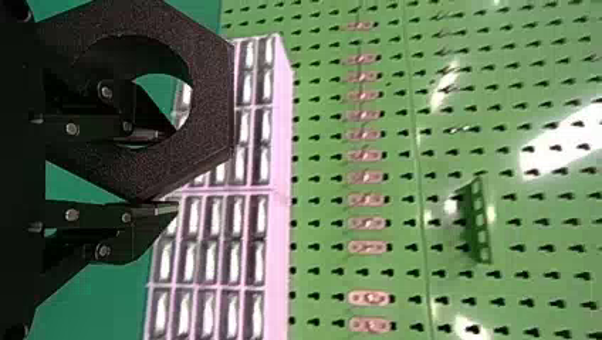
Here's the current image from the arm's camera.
- What is the depth value of the surface at column 567, row 216? Tell me briefly.
- 581mm or so.
- The surface at column 446, row 51 or the surface at column 545, row 155, which one's closer? Tell me briefly.
- The surface at column 545, row 155 is nearer.
- Distance, the surface at column 446, row 51 to the surface at column 347, row 112? Tell me briefly.
- Somewhere around 274mm.
- ok so the surface at column 365, row 19 and the surface at column 479, row 180, which one is further away from the camera in this shot
Tell me briefly.
- It's the surface at column 365, row 19.
- Are the camera and the surface at column 63, row 172 separated by more than 260mm? (yes/no)
- yes
- In this picture, how far from the camera is the surface at column 347, row 112? Tell me briefly.
- Roughly 717mm from the viewpoint.
- If I drew a straight line from the surface at column 479, row 180 to the surface at column 545, row 155, how long would it be? Tell me briefly.
- That's roughly 194mm.
